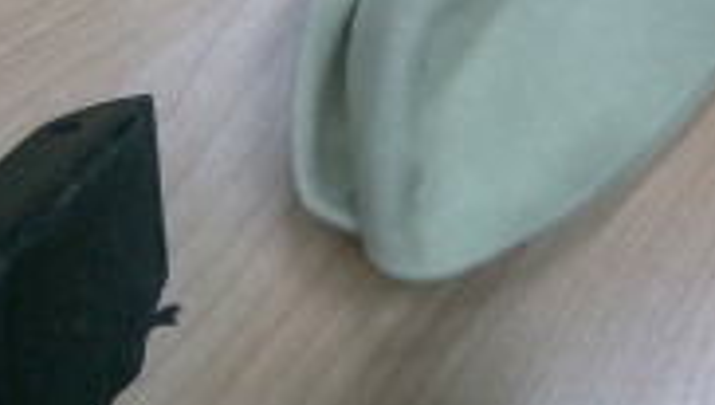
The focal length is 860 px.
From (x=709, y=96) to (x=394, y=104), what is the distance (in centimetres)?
7.7

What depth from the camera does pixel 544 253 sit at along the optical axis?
159 millimetres

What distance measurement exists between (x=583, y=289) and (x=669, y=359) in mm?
20

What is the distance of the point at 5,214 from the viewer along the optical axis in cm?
7.5

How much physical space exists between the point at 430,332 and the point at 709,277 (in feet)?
0.184

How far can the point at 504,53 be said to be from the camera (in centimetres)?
16.5

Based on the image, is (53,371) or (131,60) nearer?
(53,371)

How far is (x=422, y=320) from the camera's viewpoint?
0.151 metres

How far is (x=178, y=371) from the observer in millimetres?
143

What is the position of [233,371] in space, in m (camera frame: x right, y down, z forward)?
(-0.020, 0.027, 0.144)

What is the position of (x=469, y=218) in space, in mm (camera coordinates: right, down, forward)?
(20, 3, 152)

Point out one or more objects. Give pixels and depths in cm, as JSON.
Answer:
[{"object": "sock", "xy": [567, 21], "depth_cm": 17.2}]

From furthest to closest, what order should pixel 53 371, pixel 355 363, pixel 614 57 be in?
1. pixel 614 57
2. pixel 355 363
3. pixel 53 371

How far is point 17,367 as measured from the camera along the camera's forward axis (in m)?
0.072

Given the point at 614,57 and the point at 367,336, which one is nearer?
the point at 367,336

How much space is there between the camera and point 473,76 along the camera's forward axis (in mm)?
161

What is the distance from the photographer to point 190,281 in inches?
5.88

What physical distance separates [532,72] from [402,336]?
0.058 metres
